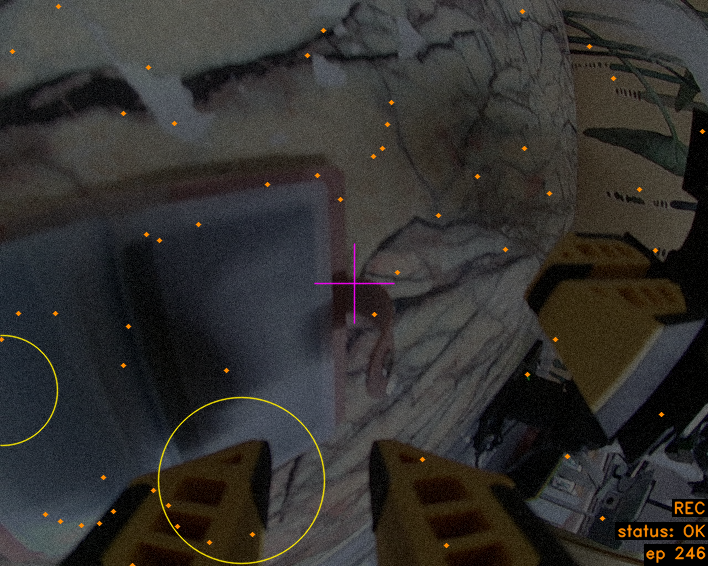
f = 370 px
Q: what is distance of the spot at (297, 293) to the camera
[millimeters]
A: 111
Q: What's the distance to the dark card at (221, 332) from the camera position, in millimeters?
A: 95
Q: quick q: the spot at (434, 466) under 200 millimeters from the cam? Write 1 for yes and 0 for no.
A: 1
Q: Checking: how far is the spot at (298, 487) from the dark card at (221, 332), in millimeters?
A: 105
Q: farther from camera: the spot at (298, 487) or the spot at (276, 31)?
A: spot at (298, 487)
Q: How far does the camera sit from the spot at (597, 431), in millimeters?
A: 275
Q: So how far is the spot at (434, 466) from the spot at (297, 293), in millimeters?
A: 63
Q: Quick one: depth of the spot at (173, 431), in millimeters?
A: 89
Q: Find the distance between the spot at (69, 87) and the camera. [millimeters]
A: 62
